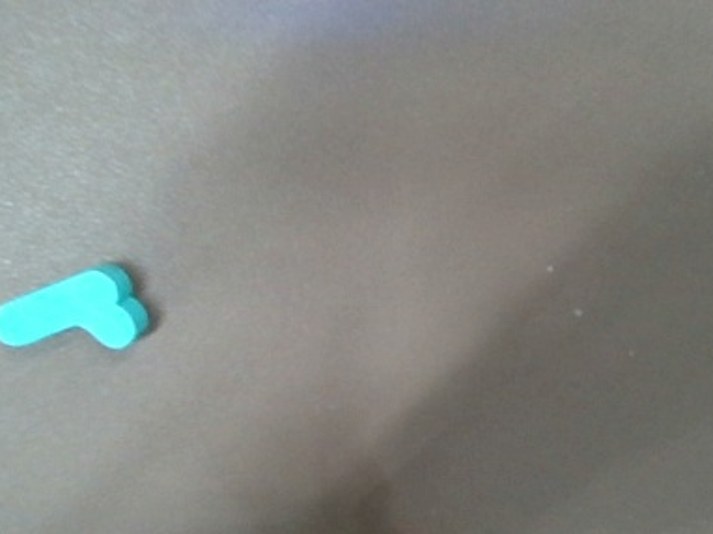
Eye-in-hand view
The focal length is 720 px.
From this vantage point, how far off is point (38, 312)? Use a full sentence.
Point (38, 312) appears at a camera distance of 14.2 centimeters.
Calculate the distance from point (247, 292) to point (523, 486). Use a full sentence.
The segment joining point (247, 292) and point (523, 486) has a length of 7.5 centimeters.
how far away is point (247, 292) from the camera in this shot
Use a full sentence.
Relative to the camera, point (247, 292) sits at a depth of 15.0 centimeters.
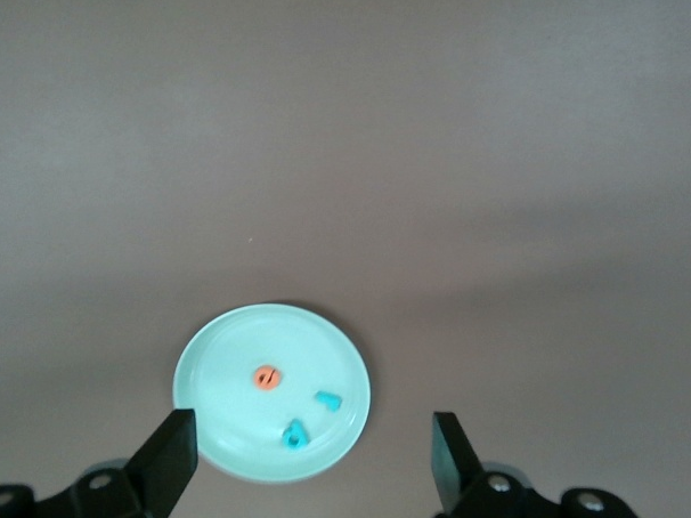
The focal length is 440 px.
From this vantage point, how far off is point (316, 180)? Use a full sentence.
Point (316, 180) appears at a camera distance of 41.8 centimeters.
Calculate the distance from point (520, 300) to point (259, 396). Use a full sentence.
The segment joining point (520, 300) and point (259, 396) has a length of 28.9 centimeters.
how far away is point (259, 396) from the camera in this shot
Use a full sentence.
Relative to the camera, point (259, 396) sits at a depth of 46.4 centimeters.
